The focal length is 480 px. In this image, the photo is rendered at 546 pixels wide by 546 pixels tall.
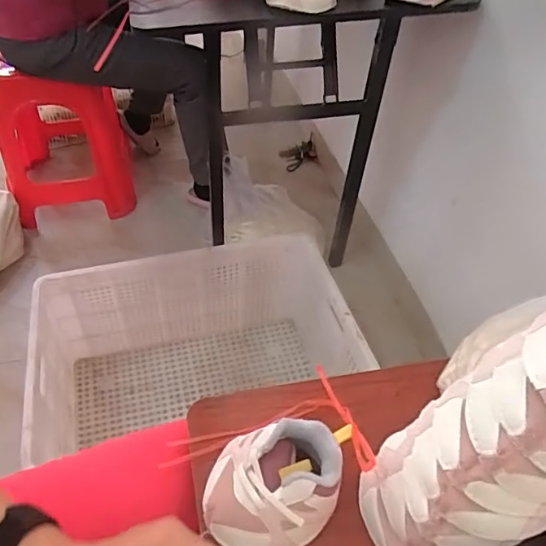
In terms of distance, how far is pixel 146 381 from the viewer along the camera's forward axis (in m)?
1.150

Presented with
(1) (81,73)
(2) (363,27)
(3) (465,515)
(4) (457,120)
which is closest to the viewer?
(3) (465,515)

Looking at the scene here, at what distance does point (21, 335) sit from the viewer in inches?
45.72

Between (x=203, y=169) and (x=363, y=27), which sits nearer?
(x=363, y=27)

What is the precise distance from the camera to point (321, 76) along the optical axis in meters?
1.105

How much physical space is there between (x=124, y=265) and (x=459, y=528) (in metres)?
0.779

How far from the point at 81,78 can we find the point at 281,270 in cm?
73.4

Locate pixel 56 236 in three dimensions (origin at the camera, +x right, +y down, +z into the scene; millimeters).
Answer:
(-715, -121, 1510)

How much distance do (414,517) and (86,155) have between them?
1725 mm

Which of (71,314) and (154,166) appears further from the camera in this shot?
(154,166)

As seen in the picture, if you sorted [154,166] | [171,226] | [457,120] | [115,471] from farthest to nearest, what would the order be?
[154,166] > [171,226] > [457,120] > [115,471]

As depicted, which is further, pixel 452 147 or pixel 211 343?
pixel 452 147

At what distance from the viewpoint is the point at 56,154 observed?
5.854 ft

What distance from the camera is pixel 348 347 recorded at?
0.942m

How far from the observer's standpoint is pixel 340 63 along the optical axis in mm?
1075

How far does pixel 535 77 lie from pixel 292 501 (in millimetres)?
1217

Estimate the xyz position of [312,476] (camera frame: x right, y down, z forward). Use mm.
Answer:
(31, 174, 437)

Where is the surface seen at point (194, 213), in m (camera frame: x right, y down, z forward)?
(-0.263, -0.196, 1.555)

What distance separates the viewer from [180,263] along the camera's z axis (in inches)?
40.64

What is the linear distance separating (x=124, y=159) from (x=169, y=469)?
118.3 cm

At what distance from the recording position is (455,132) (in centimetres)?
139.3

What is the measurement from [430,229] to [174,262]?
0.838m

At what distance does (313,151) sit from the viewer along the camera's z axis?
182.1 centimetres
